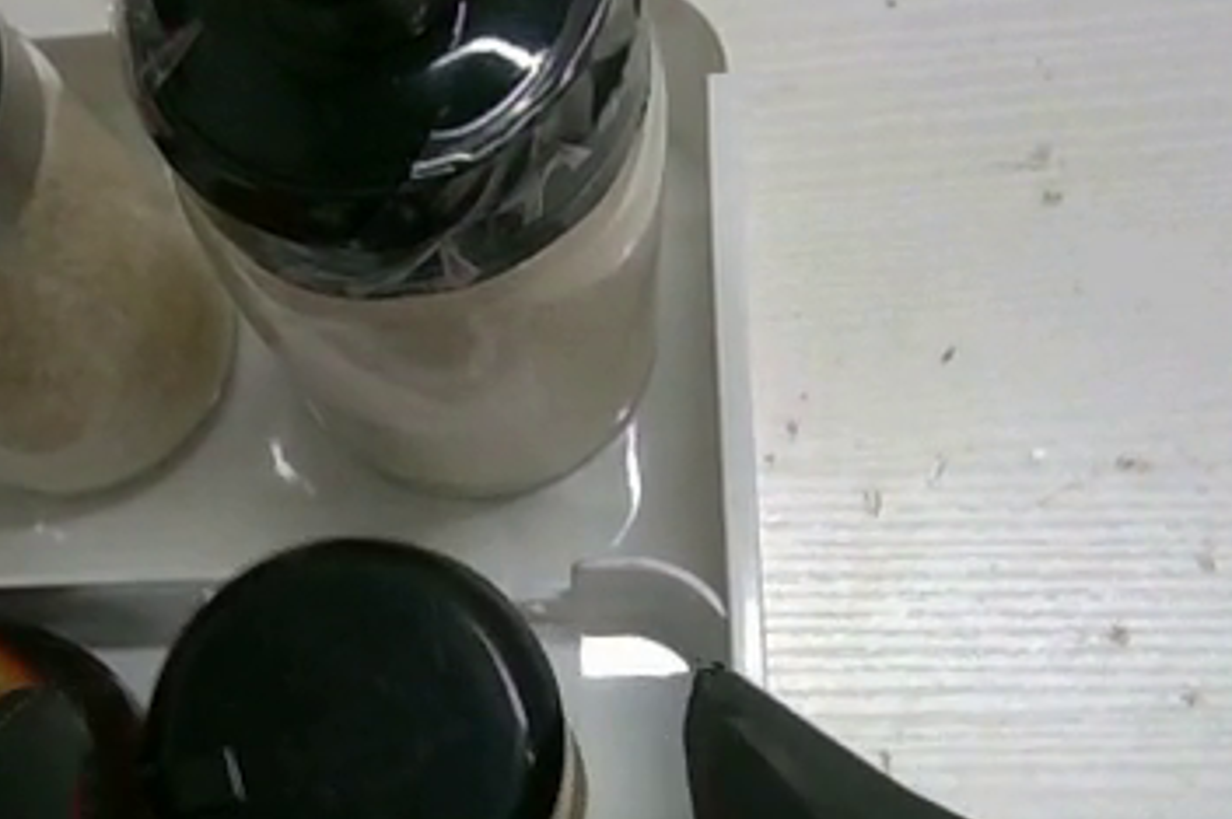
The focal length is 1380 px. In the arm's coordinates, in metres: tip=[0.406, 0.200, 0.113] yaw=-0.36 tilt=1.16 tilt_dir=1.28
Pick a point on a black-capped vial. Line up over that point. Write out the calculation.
Black-capped vial: at (348, 768)
Going straight down, the gripper lands at: (376, 711)
Error right in the picture: about 0.001 m
Error up in the picture: about -0.008 m
Picture right, in the arm's axes = (cos(yaw), sin(yaw)) = (cos(-0.36), sin(-0.36)) = (0.936, -0.352)
Picture up, in the arm's axes = (-sin(yaw), cos(yaw)) = (0.352, 0.936)
Move = error right * picture right + error up * picture up = 0.001 * (0.936, -0.352) + (-0.008) * (0.352, 0.936) = (-0.002, -0.008) m
Goal = tip + move = (0.406, 0.200) + (-0.002, -0.008) = (0.404, 0.192) m
Distance to move = sqrt((-0.002)^2 + (-0.008)^2) = 0.008 m
Already lined up (within 0.02 m)? 0.008 < 0.02, so yes
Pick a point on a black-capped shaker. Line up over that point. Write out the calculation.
Black-capped shaker: at (383, 33)
Going straight down, the gripper lands at: (376, 711)
Error right in the picture: about 0.006 m
Error up in the picture: about 0.062 m
Picture right, in the arm's axes = (cos(yaw), sin(yaw)) = (cos(-0.36), sin(-0.36)) = (0.936, -0.352)
Picture up, in the arm's axes = (-sin(yaw), cos(yaw)) = (0.352, 0.936)
Move = error right * picture right + error up * picture up = 0.006 * (0.936, -0.352) + 0.062 * (0.352, 0.936) = (0.027, 0.056) m
Goal = tip + move = (0.406, 0.200) + (0.027, 0.056) = (0.433, 0.256) m
Distance to move = sqrt(0.027^2 + 0.056^2) = 0.062 m
Already lined up (within 0.02 m)? 0.062 >= 0.02, so no
